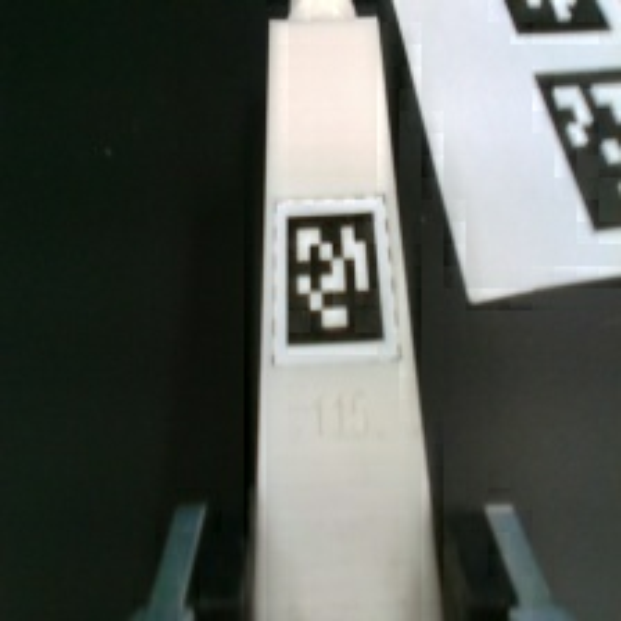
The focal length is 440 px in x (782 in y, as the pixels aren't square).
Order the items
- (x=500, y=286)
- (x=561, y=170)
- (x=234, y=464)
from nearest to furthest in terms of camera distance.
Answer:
(x=234, y=464), (x=500, y=286), (x=561, y=170)

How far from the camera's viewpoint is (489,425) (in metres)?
0.120

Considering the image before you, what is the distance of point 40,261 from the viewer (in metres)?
0.124

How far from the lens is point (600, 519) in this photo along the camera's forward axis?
0.114 m

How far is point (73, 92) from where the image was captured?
14.8cm

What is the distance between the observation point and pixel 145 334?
0.120 m

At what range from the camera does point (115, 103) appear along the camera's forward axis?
14.8cm

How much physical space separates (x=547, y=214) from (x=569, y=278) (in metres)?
0.015

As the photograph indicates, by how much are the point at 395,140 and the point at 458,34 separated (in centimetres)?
4.8

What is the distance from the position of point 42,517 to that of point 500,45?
0.180 m

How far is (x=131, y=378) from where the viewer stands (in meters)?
0.115

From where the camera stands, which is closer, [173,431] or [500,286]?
[173,431]

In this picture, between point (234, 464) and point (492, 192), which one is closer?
point (234, 464)

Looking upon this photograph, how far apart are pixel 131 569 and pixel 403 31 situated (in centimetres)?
14.4

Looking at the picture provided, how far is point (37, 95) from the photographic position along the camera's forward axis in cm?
14.6

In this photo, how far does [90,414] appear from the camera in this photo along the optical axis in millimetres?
111

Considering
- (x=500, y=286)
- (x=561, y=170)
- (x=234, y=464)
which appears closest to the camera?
(x=234, y=464)

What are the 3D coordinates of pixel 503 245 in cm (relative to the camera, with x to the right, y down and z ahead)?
(6.1, -1.1, 14.2)

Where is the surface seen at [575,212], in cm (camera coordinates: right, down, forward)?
(8.9, -1.8, 15.0)

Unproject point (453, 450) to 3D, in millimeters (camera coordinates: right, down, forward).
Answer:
(37, 22, 117)

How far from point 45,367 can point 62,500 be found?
0.022 metres

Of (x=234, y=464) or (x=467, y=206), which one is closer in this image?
(x=234, y=464)

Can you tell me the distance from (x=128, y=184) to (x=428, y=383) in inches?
3.81
